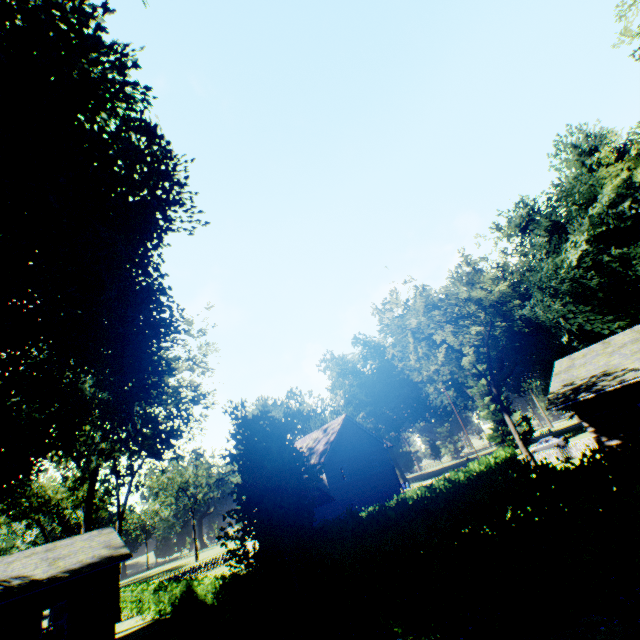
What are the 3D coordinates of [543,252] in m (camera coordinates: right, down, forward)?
(39.51, -11.93, 56.56)

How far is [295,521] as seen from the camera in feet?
39.2

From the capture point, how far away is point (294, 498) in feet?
38.6

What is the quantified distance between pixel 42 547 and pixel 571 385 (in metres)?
31.3

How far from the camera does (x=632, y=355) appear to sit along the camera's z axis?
1375 centimetres

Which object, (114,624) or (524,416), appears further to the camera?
(524,416)

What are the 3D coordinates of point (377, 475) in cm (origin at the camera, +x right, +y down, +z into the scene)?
(661, 1787, 3678)

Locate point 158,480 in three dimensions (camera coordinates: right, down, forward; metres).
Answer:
(-37.38, 37.15, 74.06)

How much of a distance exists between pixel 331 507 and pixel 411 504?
24111mm

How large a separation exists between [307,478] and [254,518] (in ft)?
8.03

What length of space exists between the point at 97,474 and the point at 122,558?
1615 cm

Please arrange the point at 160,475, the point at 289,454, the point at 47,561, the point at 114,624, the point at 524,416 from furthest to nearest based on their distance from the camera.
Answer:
the point at 160,475
the point at 524,416
the point at 47,561
the point at 114,624
the point at 289,454

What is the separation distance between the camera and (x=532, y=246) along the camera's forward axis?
5759cm

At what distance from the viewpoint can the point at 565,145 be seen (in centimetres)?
4547

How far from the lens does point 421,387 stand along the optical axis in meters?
73.7

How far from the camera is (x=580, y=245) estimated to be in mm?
45531

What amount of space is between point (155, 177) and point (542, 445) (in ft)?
164

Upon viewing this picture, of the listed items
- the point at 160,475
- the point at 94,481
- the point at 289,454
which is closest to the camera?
the point at 289,454

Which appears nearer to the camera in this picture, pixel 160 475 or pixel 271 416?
pixel 271 416

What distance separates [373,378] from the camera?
3024 inches

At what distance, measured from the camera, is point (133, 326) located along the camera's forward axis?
615 inches

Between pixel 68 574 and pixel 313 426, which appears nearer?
pixel 68 574

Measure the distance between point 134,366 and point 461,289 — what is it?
28.9 metres
